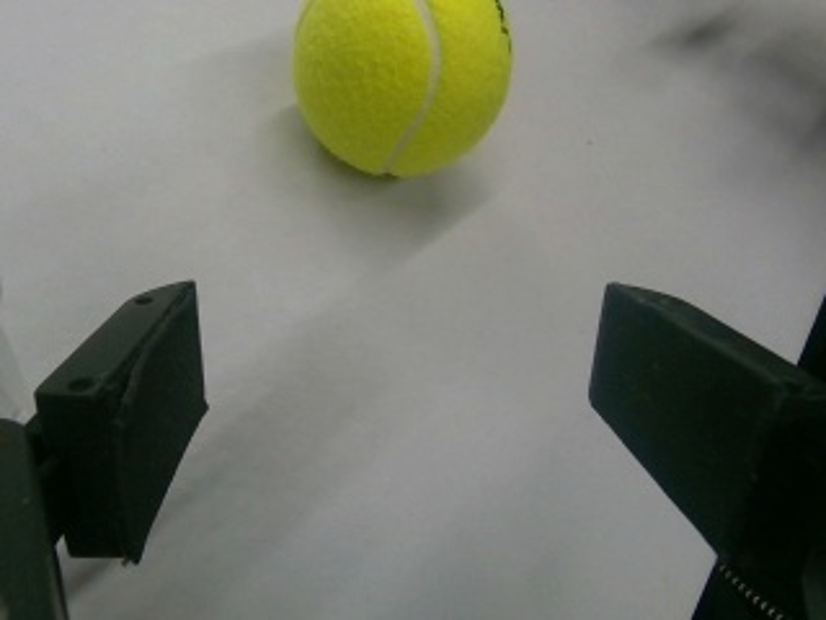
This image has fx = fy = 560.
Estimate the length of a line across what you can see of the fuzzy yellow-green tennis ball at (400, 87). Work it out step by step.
Physical span ≈ 6.1 cm
Edges: (295, 87), (507, 87)
Span in pixels = 507 - 295 = 212 px
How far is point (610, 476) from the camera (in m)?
0.165
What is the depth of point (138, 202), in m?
0.165
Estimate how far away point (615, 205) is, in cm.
22.5
